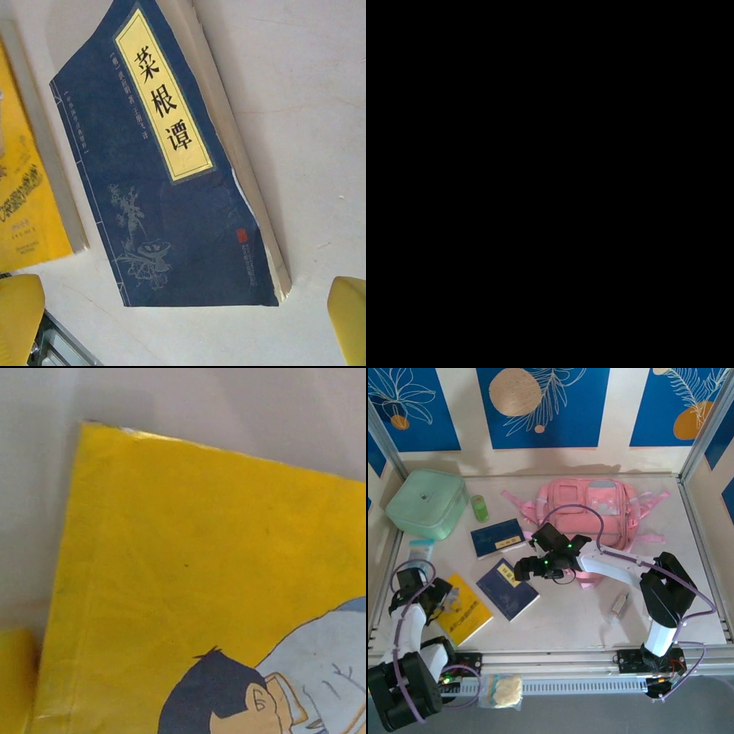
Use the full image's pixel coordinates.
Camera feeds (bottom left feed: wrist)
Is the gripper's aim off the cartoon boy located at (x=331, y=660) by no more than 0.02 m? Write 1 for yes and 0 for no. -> 0
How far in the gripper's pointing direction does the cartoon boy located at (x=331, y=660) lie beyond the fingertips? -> Around 10 mm
